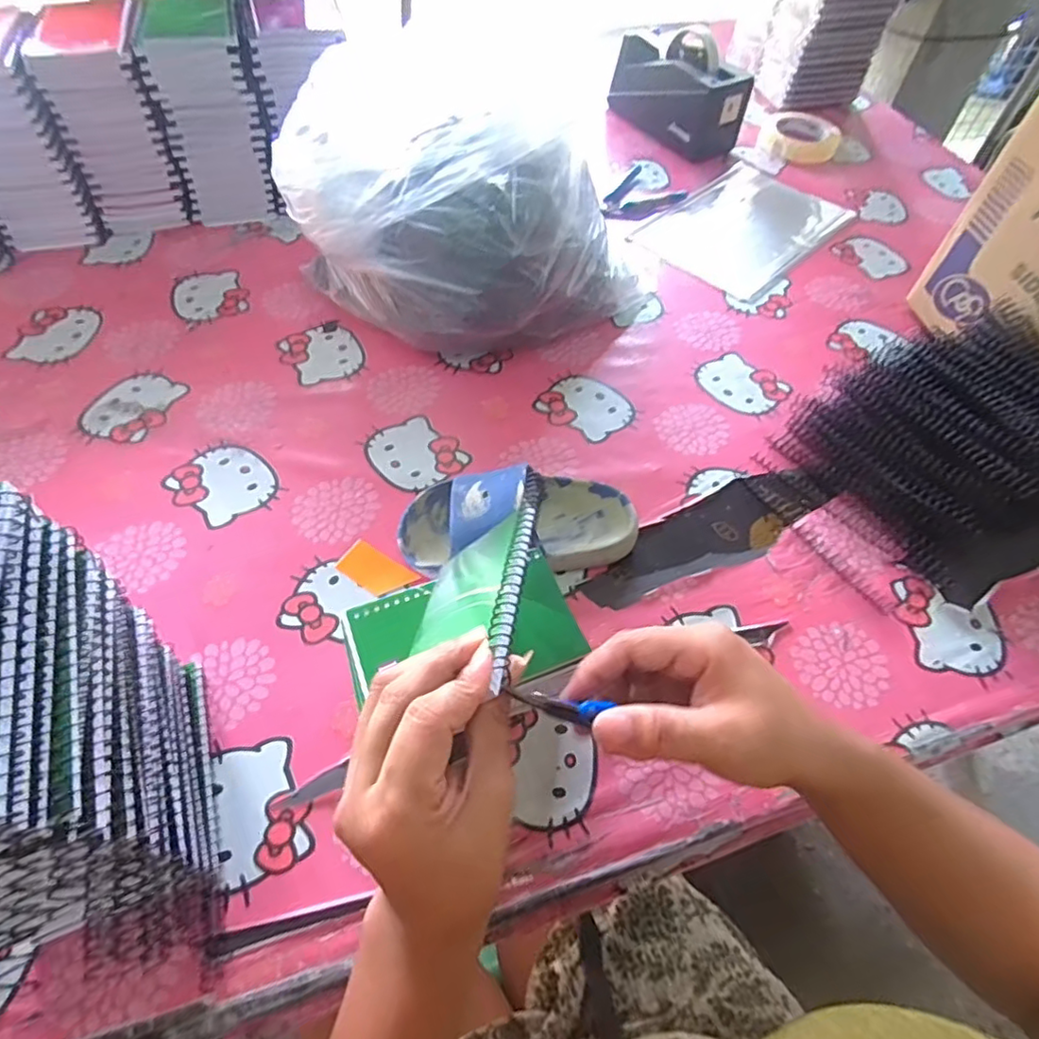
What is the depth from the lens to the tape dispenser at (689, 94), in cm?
83.1
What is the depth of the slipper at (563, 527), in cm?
45.7
